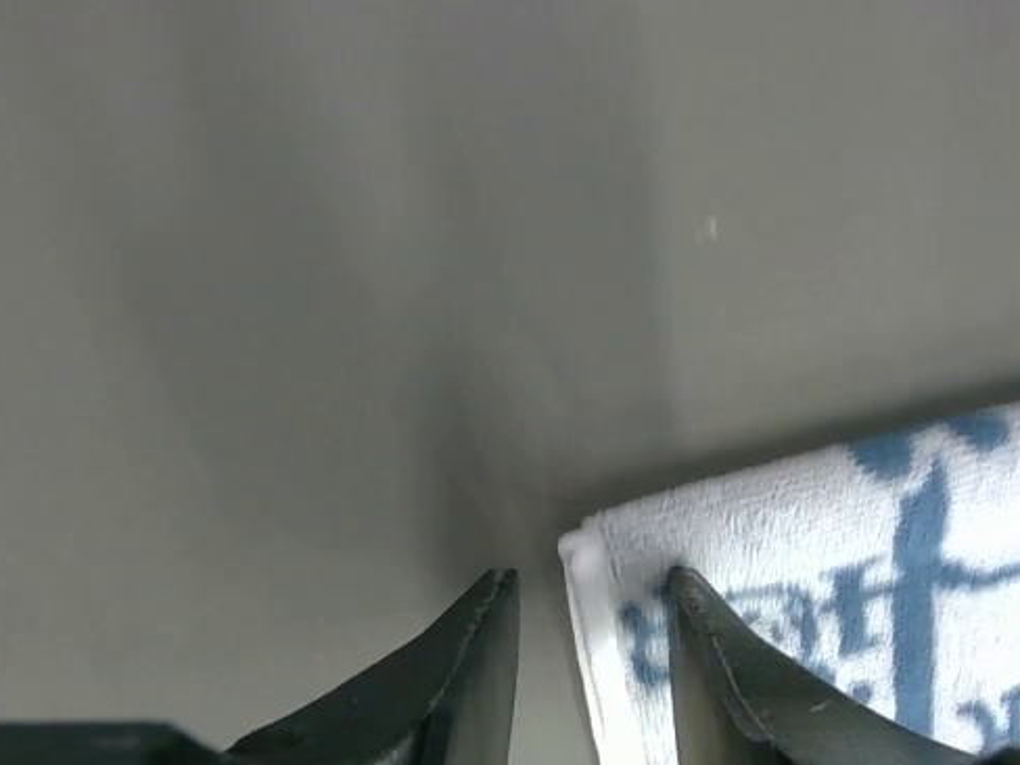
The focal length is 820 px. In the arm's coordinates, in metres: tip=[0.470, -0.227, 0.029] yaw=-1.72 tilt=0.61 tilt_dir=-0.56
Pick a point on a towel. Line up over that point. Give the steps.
Towel: at (1008, 575)
Spot straight below the gripper: (582, 575)
Error right in the image ≈ 0.096 m
Error up in the image ≈ -0.012 m
Image right, in the arm's axes = (cos(yaw), sin(yaw)) = (cos(-1.72), sin(-1.72)) = (-0.149, -0.989)
Image up, in the arm's axes = (-sin(yaw), cos(yaw)) = (0.989, -0.149)
Move = error right × image right + error up × image up = 0.096 × (-0.149, -0.989) + (-0.012) × (0.989, -0.149) = (-0.026, -0.093) m
Goal = tip + move = (0.470, -0.227) + (-0.026, -0.093) = (0.444, -0.320) m
Length of the move = √((-0.026)² + (-0.093)²) = 0.097 m
Lined up before the move (within 0.02 m)? 0.097 ≥ 0.02, so no
